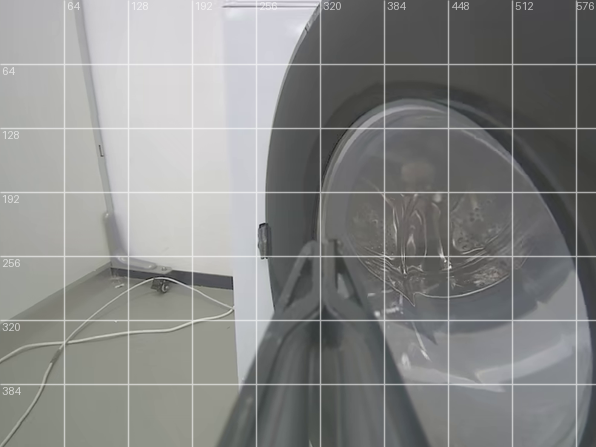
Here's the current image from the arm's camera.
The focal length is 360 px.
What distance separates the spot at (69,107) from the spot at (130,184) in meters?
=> 0.277 m
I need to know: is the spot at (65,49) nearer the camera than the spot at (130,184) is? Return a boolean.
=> true
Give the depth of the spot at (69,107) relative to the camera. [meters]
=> 1.094 m
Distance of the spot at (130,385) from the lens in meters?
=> 0.869 m
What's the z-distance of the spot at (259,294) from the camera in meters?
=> 0.545 m
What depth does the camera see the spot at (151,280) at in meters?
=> 1.343 m
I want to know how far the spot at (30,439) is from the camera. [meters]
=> 0.730 m
